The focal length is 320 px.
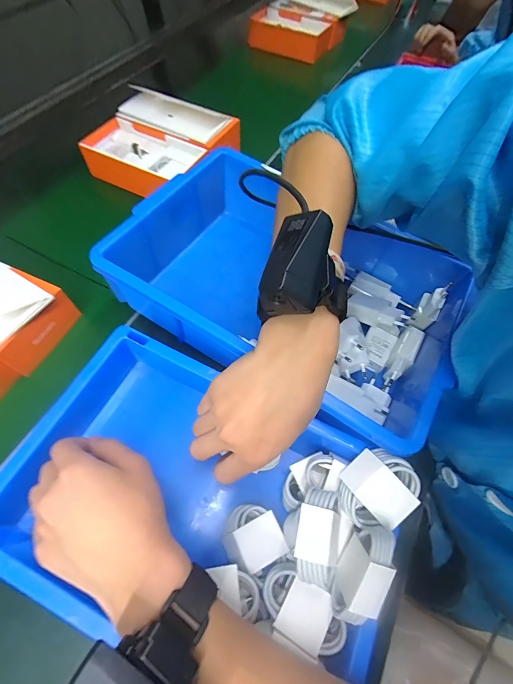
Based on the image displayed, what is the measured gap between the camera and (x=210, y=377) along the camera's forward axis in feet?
1.002

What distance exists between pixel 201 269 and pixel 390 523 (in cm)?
36.7

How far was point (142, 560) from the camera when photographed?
20.2cm

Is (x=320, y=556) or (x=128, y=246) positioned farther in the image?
(x=128, y=246)

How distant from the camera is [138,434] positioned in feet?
1.121

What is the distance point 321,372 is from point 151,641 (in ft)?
0.582

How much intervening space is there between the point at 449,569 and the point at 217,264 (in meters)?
0.499

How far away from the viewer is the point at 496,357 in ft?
0.792

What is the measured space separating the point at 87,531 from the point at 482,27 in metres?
1.191

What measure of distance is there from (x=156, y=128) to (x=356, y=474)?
1.932 feet

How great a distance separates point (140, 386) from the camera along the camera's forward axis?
0.354 m

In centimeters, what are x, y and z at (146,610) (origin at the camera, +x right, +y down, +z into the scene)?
(-6.5, 15.9, 18.9)

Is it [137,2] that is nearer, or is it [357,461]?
[357,461]

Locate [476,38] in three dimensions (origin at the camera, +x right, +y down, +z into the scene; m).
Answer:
(0.506, -0.695, 0.731)

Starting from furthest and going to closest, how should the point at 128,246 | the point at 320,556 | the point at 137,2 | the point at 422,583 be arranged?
the point at 137,2
the point at 422,583
the point at 128,246
the point at 320,556

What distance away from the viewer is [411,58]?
27.58 inches

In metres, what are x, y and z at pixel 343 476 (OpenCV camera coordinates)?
(0.075, 0.115, 0.273)

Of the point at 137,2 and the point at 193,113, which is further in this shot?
the point at 137,2

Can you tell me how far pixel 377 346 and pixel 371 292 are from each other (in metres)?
0.082

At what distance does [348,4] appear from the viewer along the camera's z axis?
30.70 inches

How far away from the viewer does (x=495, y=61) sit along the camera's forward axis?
176mm

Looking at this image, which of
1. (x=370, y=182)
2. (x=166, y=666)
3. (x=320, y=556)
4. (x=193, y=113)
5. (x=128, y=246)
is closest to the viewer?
(x=166, y=666)

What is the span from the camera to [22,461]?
0.268 m
